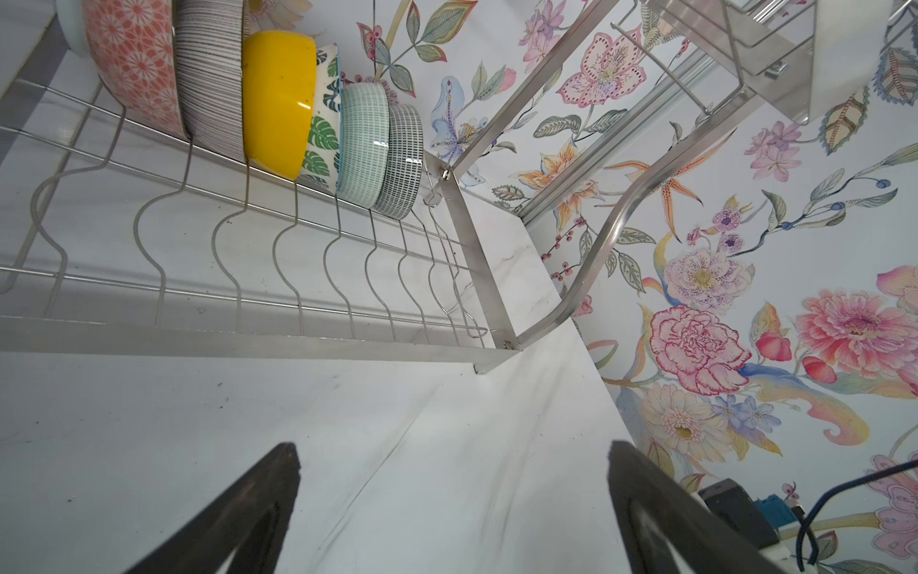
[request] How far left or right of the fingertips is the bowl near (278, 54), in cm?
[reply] About 12.8 centimeters to the left, I think.
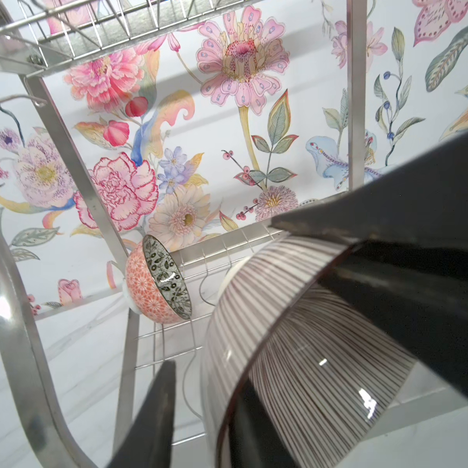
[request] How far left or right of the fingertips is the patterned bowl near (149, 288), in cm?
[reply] About 5.8 centimeters to the left, I think.
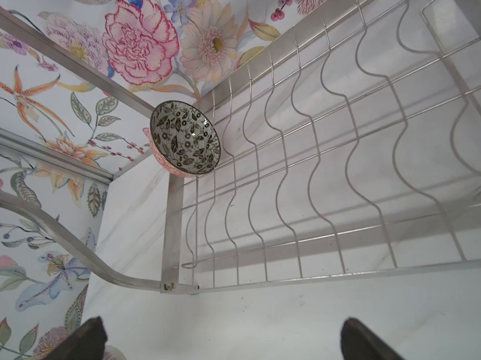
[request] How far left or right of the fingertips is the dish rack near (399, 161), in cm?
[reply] About 16.9 centimeters to the right, I think.
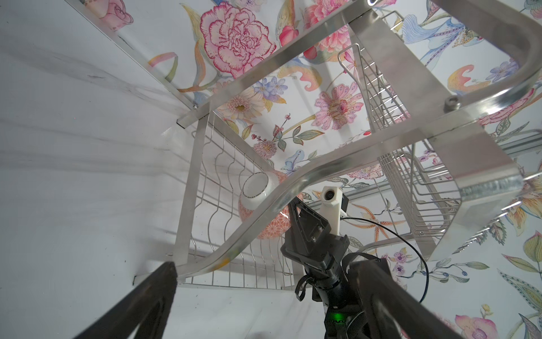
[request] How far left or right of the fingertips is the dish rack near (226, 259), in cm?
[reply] About 4.1 centimeters to the left, I think.
